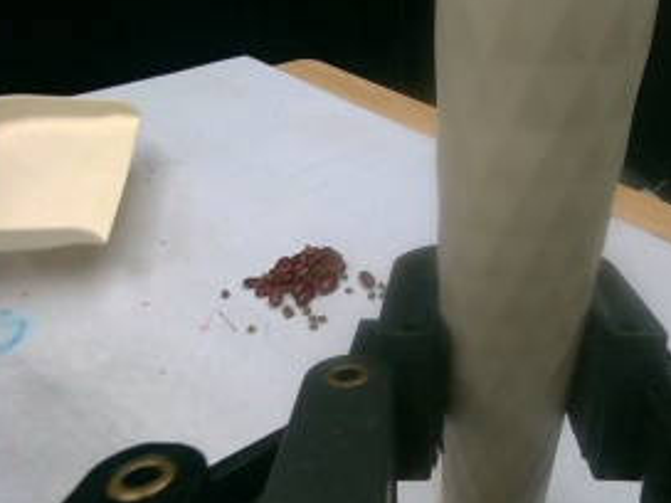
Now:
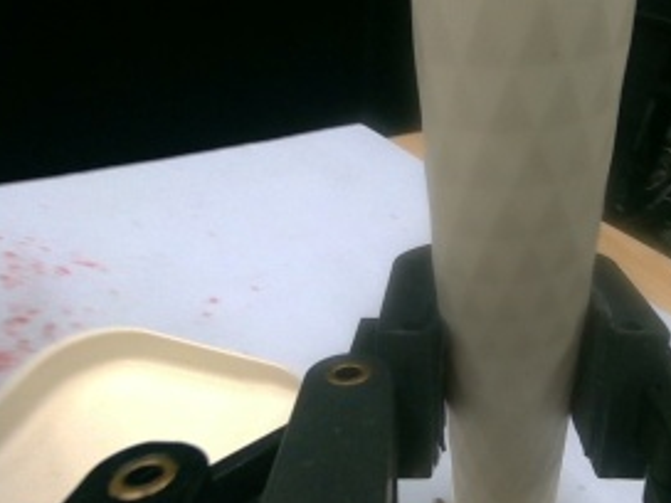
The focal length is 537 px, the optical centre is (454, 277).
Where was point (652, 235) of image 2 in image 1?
hidden
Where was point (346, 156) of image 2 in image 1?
[237, 80]
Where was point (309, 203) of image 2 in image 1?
[212, 112]
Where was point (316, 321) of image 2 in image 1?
[227, 177]
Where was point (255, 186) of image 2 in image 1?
[168, 105]
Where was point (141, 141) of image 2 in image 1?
hidden
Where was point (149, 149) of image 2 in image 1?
hidden
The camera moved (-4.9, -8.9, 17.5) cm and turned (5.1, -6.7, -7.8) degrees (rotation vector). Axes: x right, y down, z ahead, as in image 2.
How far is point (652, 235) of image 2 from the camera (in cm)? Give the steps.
Same point in image 1: hidden, so can't triangulate
Estimated depth: about 179.7 cm
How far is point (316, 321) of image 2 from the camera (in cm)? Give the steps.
Same point in image 1: (227, 177)
Lens distortion: small
Without the rotation = (227, 177) rotated by (-5.1, 6.7, 7.8) degrees = (312, 205)
Shift in y = 205 - 321 = -116 px
Pixels from centre = 205 - 277 = -72 px
Depth = (focal length * move down - pixels from centre * move ahead) / shift = (537 * (-8.9) - (-72) * 17.5) / (-116) = (-4779.3 - (-1260)) / (-116) = -3519.3 / (-116) = 30.3 cm
